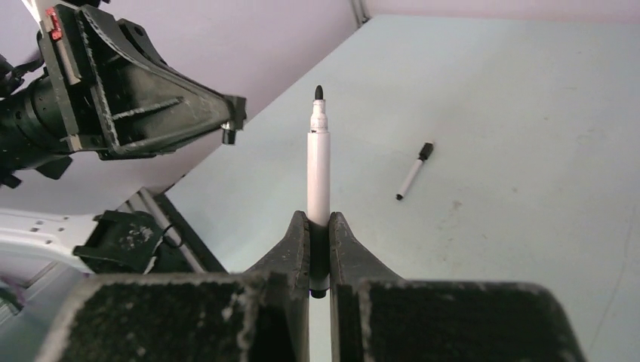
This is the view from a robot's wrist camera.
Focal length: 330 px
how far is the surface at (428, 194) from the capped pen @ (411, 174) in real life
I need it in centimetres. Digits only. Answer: 3.9
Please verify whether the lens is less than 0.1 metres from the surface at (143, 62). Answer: Nope.
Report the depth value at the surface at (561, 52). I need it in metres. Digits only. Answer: 0.527
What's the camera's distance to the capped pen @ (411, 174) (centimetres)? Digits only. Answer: 46.6
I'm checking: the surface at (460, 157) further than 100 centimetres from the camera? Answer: Nope.
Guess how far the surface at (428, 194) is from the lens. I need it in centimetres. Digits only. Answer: 44.3
